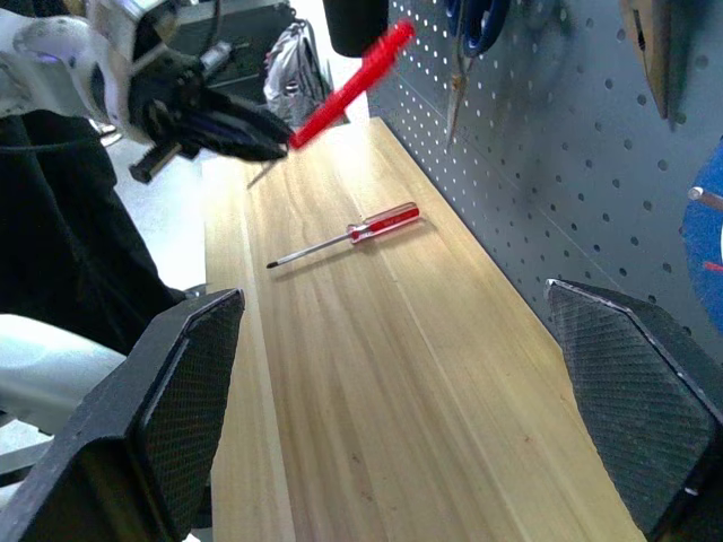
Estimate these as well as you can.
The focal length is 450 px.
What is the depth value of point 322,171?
roughly 0.619 metres

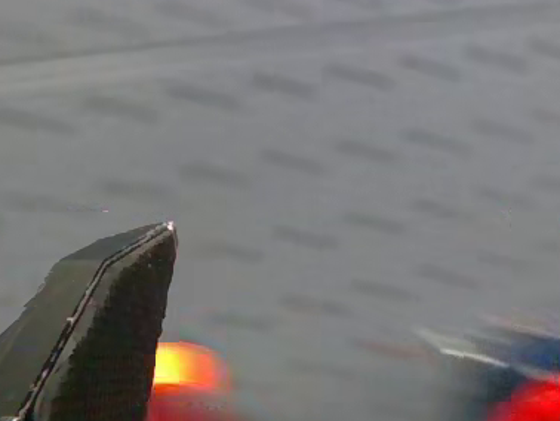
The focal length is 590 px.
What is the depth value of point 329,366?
roughly 0.233 metres

